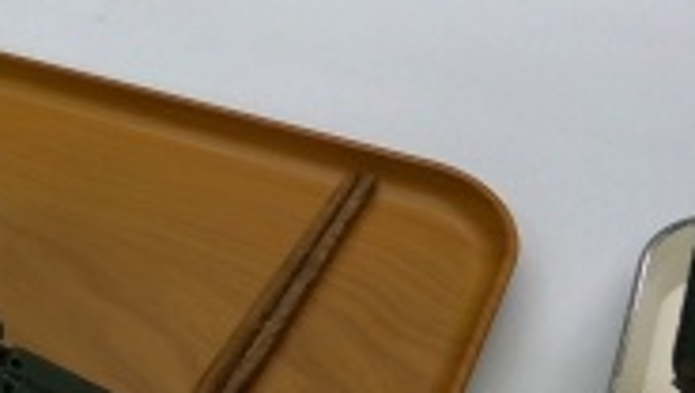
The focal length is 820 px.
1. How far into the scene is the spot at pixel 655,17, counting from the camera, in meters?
0.354
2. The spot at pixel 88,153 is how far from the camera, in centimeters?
28.5
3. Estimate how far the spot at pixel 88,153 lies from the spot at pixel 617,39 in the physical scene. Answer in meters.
0.213
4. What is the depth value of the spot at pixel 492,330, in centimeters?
22.9
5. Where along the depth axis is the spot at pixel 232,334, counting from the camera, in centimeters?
22.3
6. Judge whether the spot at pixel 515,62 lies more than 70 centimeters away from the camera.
No.
